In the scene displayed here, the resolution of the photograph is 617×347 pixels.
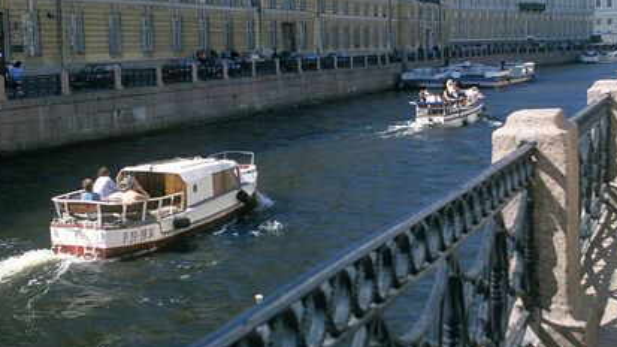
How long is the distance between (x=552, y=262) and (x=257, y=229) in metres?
12.8

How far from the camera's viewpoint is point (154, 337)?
428 inches

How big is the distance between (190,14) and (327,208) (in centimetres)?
3044

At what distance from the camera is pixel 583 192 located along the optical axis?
625 cm

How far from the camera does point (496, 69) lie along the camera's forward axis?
61.6 m

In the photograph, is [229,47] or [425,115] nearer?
[425,115]

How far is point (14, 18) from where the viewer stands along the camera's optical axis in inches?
1372

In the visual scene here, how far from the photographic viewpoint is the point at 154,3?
43.7 m

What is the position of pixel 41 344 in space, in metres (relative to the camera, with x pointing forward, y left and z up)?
(10.71, 3.10, -1.98)

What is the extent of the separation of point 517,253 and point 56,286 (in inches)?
406

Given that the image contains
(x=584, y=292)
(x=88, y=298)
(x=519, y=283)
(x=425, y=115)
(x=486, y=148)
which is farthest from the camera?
(x=425, y=115)

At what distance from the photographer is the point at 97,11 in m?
39.7

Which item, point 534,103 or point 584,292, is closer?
point 584,292

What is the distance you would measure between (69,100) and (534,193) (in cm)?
2609

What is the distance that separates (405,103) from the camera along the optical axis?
47.4 meters

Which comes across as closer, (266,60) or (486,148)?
(486,148)

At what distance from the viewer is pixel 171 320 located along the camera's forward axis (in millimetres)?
11443

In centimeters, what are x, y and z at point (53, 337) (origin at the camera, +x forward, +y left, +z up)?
(1094, 302, -193)

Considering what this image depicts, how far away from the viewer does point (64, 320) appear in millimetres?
11629

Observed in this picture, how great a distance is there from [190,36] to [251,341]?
4624cm

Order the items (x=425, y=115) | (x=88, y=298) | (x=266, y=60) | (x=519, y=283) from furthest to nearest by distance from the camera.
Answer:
(x=266, y=60)
(x=425, y=115)
(x=88, y=298)
(x=519, y=283)

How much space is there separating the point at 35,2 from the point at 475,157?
64.1ft

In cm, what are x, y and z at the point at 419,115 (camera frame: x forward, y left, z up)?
(3447, -412, 214)
